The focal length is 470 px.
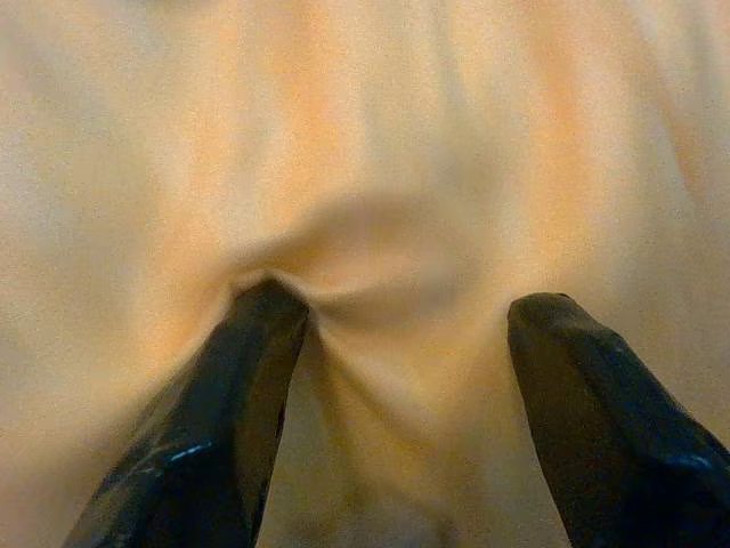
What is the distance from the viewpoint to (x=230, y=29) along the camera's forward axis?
0.310 ft

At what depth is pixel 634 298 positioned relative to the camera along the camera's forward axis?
111 mm

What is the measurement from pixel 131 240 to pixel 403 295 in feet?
0.174

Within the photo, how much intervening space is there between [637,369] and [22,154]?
4.33 inches

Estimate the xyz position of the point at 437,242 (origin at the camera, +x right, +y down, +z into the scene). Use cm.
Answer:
(1.4, -0.7, 9.9)

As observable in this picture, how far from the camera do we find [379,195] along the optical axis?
3.57 inches

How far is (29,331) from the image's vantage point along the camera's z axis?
79 mm

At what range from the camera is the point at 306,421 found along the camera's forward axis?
10.0cm

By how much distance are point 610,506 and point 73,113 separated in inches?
4.41

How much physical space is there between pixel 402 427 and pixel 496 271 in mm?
40

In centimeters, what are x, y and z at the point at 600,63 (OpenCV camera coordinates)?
(5.7, -5.2, 11.4)

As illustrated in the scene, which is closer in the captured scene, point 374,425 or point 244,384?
point 244,384

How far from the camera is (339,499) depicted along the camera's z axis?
101mm

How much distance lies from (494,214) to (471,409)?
0.043 m

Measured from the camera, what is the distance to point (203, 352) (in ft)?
0.229

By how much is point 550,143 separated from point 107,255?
0.099 m

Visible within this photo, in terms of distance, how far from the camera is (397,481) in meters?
0.101

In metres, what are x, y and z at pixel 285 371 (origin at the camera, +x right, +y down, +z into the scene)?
(-0.016, 0.018, 0.086)

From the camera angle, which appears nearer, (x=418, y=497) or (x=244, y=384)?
(x=244, y=384)

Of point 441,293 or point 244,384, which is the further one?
point 441,293

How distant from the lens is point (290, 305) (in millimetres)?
86
